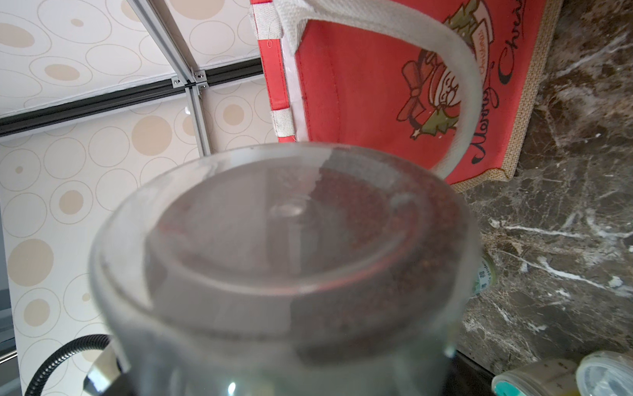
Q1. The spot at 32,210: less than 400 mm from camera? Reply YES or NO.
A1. NO

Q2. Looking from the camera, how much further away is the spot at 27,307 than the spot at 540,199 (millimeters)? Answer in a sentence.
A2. It's 287 mm farther away.

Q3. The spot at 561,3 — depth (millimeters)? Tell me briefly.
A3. Roughly 223 mm.

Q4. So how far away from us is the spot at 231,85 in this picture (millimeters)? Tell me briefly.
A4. Roughly 707 mm.

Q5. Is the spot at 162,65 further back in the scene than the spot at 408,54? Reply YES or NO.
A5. YES

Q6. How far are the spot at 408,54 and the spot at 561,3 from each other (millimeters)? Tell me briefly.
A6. Estimated: 147 mm.

